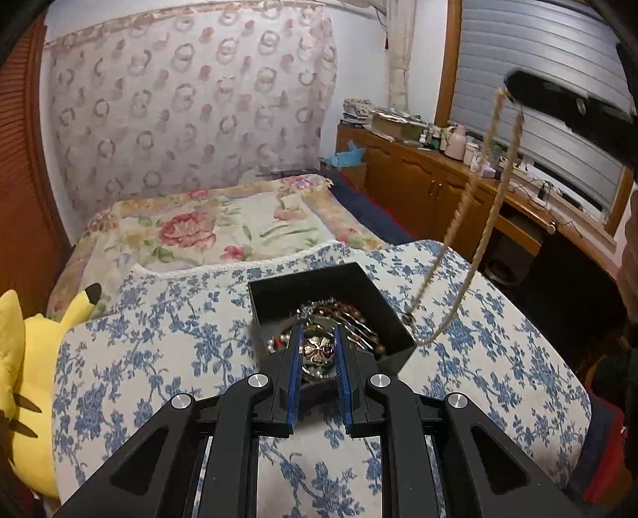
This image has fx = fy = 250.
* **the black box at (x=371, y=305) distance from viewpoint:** 27.4 cm
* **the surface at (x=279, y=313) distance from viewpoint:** 28.4 cm
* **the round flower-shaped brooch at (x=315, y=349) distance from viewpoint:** 12.8 cm
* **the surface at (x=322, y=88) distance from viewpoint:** 174.9 cm
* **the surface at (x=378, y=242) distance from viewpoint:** 93.5 cm
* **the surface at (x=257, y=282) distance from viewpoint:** 25.5 cm
